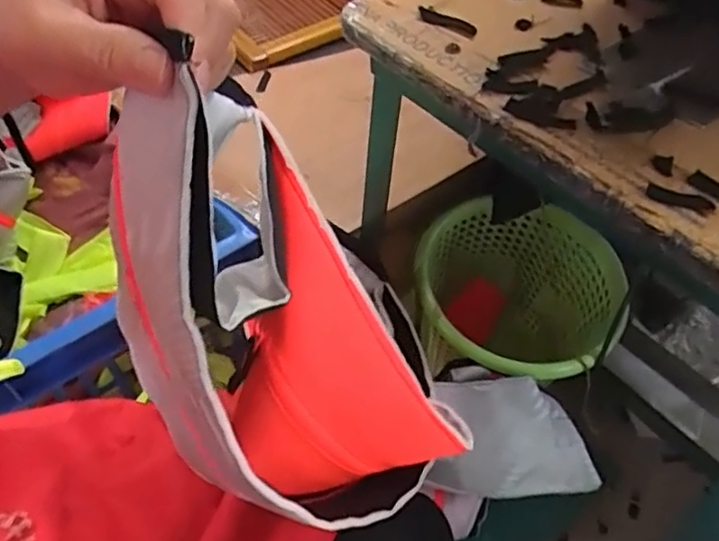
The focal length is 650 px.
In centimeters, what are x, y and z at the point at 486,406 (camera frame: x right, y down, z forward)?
(13.1, 14.0, 67.3)

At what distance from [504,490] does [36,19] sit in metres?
0.636

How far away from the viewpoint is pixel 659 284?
3.576 feet

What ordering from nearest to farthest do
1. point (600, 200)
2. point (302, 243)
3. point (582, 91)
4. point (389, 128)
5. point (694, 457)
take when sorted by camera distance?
point (302, 243), point (600, 200), point (582, 91), point (389, 128), point (694, 457)

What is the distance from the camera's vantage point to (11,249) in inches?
32.63

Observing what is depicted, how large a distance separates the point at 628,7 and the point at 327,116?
450 millimetres

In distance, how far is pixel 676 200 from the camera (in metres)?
0.374

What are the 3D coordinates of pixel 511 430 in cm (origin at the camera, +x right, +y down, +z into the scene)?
(15.9, 16.7, 68.4)

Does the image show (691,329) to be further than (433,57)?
Yes

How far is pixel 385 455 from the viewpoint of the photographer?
15.65 inches

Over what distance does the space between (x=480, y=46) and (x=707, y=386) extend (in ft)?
2.222

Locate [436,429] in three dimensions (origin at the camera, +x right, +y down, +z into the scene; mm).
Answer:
(45, 92, 380)

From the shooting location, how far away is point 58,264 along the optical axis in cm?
82.8

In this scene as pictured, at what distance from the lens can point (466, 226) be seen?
3.021 ft

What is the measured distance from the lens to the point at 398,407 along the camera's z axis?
36.2 cm

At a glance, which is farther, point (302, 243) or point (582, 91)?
point (582, 91)

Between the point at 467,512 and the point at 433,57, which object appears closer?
the point at 433,57

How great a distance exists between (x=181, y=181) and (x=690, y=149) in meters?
0.318

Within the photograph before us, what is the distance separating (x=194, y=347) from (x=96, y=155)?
0.686 metres

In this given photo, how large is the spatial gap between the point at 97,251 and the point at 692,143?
0.682 m

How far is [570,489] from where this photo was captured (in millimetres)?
729

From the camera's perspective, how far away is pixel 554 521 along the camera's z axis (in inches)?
31.82

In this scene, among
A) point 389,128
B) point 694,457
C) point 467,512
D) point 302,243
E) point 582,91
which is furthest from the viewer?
point 694,457
